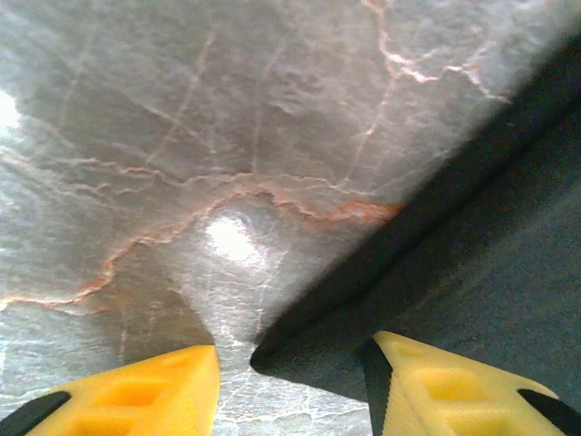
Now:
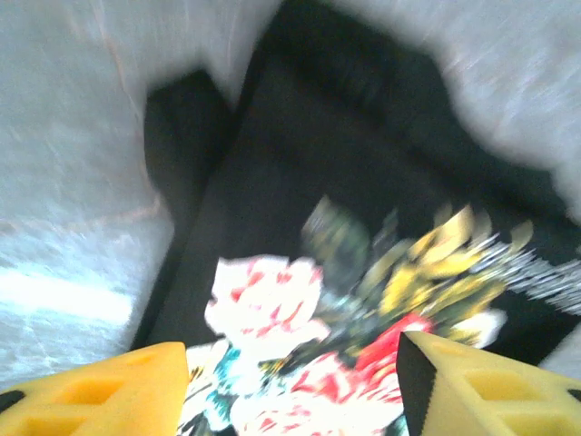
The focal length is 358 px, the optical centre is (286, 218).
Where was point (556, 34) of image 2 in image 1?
out of view
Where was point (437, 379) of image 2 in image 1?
on the gripper
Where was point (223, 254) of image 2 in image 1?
out of view
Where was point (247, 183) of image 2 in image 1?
out of view
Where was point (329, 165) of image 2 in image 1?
out of view
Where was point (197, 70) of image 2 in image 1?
out of view
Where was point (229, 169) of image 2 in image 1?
out of view
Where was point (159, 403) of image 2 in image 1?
on the gripper
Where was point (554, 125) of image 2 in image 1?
out of view
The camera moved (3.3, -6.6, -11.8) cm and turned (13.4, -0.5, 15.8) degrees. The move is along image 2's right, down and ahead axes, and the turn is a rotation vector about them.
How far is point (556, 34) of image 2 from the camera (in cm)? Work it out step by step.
Match in image 1: out of view, so can't triangulate
Depth by eye ≈ 20.2 cm
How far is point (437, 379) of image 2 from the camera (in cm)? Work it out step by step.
Match in image 1: it moves with the camera, so can't triangulate
Depth by eye ≈ 7.0 cm
